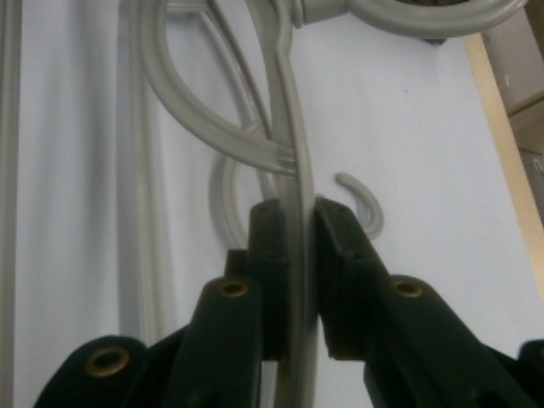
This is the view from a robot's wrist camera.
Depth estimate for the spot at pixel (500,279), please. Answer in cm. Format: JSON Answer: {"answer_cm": 36.2}
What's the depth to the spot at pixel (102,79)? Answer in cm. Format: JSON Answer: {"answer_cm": 23.0}
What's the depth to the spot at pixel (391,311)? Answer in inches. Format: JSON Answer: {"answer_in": 2.5}
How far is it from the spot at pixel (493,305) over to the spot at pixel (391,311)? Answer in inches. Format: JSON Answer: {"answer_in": 13.6}
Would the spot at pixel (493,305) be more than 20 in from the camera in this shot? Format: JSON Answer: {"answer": false}
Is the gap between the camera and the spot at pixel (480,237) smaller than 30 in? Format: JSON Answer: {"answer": true}
